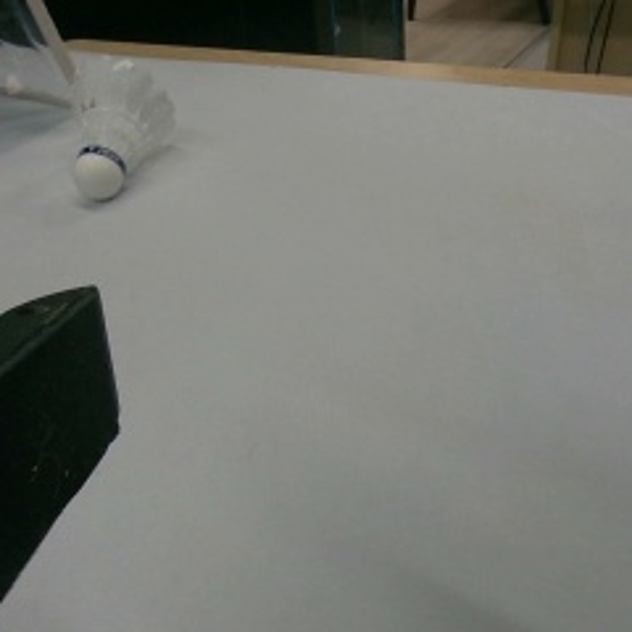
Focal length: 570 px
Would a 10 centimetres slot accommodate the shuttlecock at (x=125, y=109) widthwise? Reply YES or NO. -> YES
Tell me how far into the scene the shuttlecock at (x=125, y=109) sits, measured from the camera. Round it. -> Approx. 13 inches
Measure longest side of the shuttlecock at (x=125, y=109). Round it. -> Approx. 3 inches
